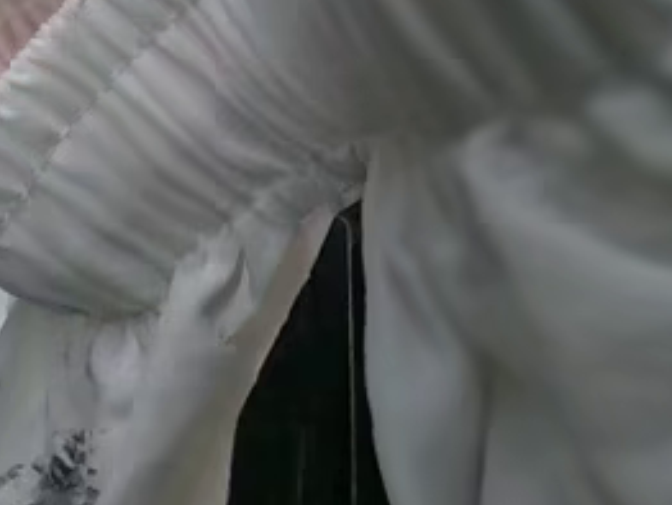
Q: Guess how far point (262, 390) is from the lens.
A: About 7.4 centimetres.
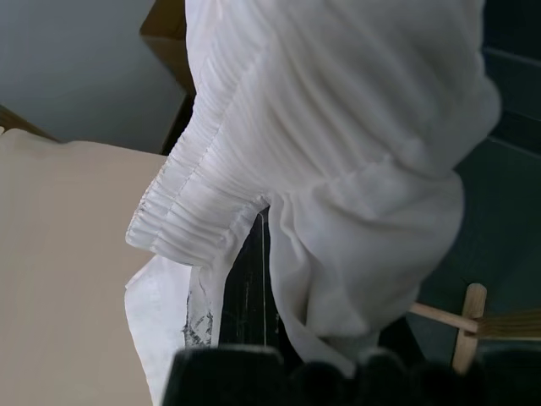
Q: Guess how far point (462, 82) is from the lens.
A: About 10.2 centimetres.
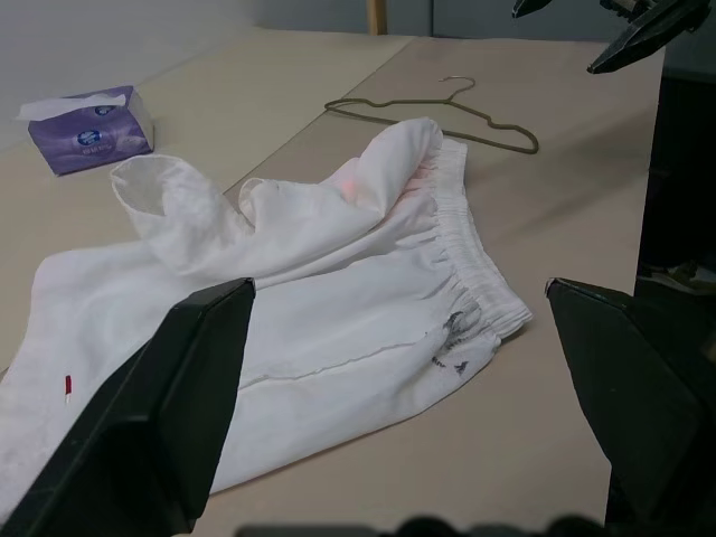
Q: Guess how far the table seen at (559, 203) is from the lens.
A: About 37.9 centimetres.
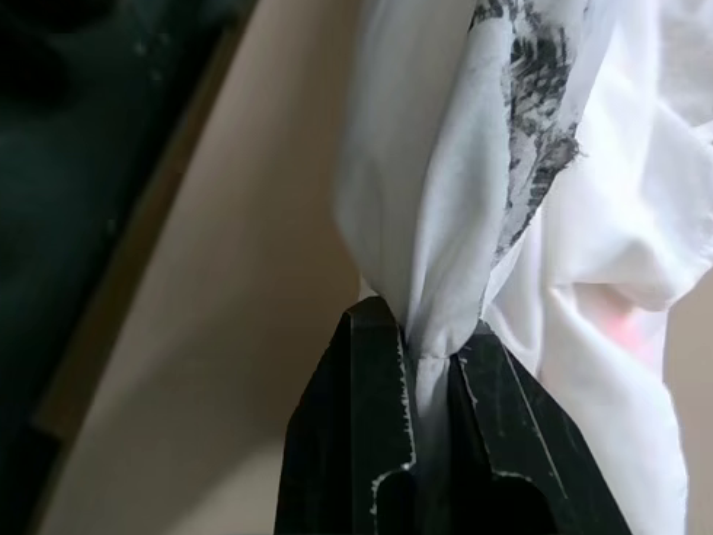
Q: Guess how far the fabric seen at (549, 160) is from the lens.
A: About 7.9 centimetres.
